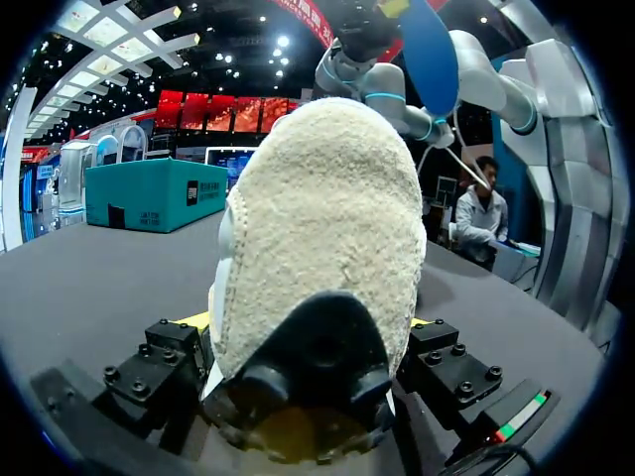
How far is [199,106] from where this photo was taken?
4122 mm

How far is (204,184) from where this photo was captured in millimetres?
473

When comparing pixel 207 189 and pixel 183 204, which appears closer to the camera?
pixel 183 204

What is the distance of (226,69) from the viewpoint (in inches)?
151.05

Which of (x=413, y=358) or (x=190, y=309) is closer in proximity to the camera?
(x=413, y=358)

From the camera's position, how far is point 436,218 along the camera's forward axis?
2.364 m

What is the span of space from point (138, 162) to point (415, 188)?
44.7cm

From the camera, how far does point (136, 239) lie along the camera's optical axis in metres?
0.272

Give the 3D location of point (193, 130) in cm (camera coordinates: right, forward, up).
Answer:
(-300.7, 427.7, 275.5)

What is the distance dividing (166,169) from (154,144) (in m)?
5.991

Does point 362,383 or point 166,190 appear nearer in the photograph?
point 362,383

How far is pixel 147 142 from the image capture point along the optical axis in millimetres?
3988

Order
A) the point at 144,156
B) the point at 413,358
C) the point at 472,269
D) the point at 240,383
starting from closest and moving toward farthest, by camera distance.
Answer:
the point at 240,383, the point at 413,358, the point at 472,269, the point at 144,156

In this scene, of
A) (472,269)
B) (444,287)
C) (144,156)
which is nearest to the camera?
(444,287)

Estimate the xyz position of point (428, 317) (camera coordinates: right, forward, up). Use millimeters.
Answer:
(108, 162, -74)

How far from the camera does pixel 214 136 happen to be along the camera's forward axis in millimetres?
4444

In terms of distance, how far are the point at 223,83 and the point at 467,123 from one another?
237.03 inches

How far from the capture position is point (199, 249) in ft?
0.912

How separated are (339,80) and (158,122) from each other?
6.189m

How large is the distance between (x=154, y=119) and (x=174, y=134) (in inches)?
36.90

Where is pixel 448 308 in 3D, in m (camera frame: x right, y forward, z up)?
(0.144, 0.176, -0.075)

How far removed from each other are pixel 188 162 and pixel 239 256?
0.429 meters

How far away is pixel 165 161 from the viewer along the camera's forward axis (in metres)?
0.292
